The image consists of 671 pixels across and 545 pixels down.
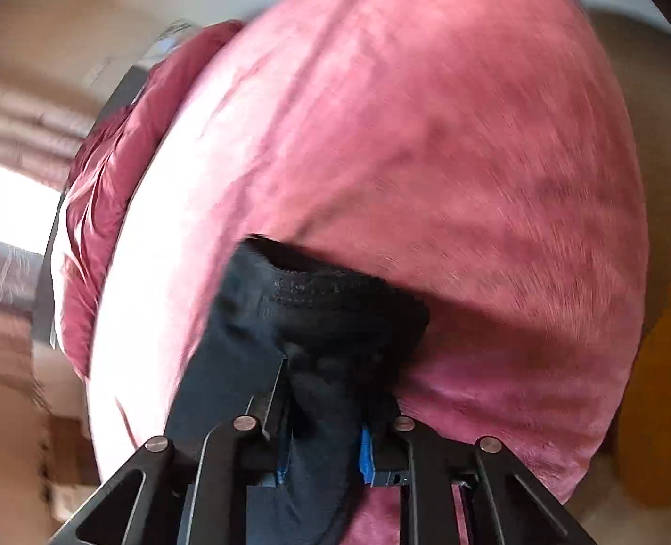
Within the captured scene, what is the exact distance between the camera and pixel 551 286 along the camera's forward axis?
86mm

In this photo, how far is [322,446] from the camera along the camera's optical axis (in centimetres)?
9.2

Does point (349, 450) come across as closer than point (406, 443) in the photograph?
No

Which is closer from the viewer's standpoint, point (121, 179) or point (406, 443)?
point (406, 443)

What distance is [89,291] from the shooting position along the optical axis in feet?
2.583

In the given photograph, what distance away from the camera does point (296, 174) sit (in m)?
0.187

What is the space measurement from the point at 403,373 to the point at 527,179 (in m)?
0.098

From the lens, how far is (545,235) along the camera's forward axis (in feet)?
0.295

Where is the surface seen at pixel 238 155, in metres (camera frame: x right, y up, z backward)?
(-0.093, 0.116, -0.257)

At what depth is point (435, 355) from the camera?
0.356 feet

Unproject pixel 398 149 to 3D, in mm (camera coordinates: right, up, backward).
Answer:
(34, 65, -141)

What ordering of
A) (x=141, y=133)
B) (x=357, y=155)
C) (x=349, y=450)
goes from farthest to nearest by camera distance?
(x=141, y=133) → (x=357, y=155) → (x=349, y=450)

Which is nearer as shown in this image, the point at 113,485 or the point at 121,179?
the point at 113,485

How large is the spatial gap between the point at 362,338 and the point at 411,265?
3.9cm

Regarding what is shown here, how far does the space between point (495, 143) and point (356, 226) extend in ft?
0.266

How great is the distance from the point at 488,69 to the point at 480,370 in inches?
6.30

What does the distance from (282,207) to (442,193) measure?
0.347 feet

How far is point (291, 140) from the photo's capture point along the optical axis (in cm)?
20.5

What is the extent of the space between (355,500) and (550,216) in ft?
0.469

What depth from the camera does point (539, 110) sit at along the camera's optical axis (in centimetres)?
9.8

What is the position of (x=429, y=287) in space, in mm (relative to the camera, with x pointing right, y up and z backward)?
(39, -6, -116)

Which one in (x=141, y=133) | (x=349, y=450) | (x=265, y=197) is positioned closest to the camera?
(x=349, y=450)

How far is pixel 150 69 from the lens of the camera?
1.236 meters
